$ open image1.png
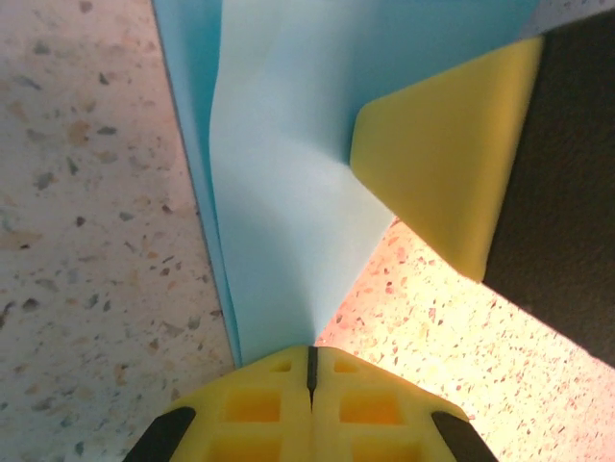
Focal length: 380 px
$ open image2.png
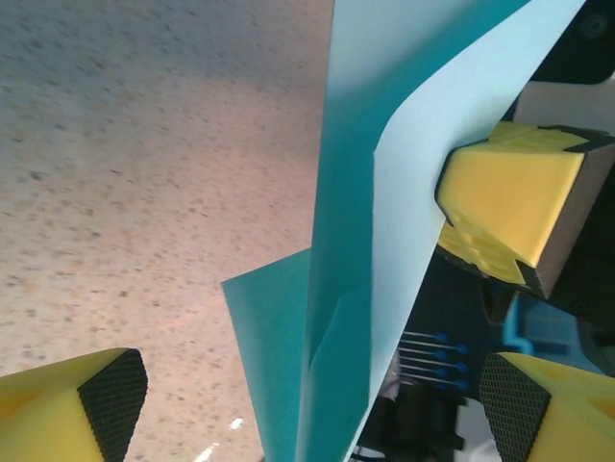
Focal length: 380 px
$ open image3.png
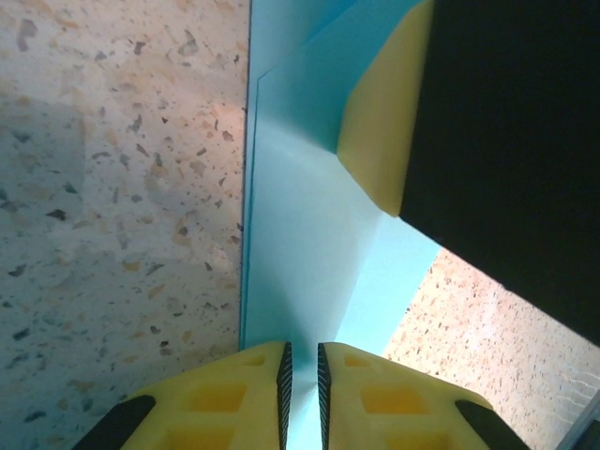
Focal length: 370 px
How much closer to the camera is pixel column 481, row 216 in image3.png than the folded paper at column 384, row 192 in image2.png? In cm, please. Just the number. 3.0
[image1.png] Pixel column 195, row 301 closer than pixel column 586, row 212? nope
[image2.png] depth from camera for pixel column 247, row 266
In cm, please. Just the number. 30.9
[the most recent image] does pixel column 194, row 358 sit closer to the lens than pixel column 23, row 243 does nope
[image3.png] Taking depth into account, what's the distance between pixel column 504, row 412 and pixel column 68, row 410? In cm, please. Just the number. 23.5
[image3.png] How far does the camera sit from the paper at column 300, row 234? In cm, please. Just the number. 10.0
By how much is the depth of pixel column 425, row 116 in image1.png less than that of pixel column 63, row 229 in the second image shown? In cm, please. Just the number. 11.4
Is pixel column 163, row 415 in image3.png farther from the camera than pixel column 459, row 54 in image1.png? nope
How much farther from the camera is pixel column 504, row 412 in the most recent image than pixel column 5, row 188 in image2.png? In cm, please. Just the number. 6.1
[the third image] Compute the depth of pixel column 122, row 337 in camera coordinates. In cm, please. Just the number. 7.3
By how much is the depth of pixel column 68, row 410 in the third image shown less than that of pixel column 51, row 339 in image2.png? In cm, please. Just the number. 10.3
